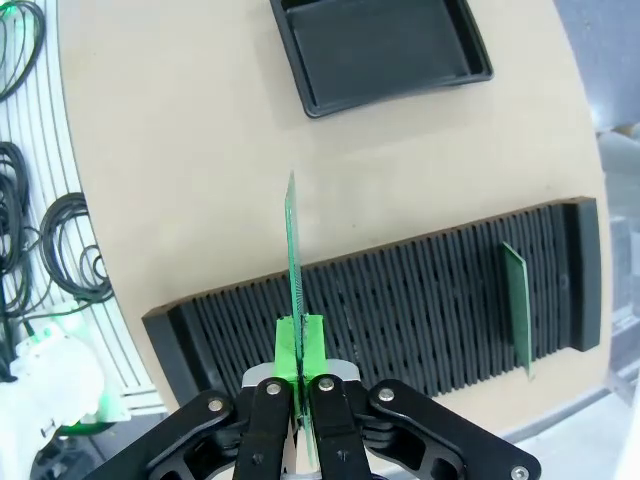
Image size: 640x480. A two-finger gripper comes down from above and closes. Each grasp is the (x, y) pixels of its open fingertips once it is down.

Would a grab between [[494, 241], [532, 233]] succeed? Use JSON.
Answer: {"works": false, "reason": "slips"}

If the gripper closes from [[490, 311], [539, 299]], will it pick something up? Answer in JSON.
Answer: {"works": true}

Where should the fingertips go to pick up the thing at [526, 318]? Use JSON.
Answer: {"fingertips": [[496, 309], [533, 301]]}

